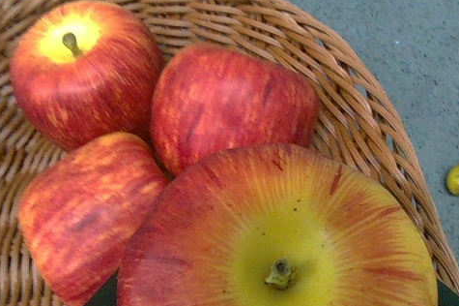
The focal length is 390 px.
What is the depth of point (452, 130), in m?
0.233
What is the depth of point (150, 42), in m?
0.170
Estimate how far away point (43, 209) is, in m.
0.131
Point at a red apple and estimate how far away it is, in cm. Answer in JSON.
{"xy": [220, 98], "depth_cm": 13.9}
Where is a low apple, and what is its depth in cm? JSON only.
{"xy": [81, 209], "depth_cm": 12.9}
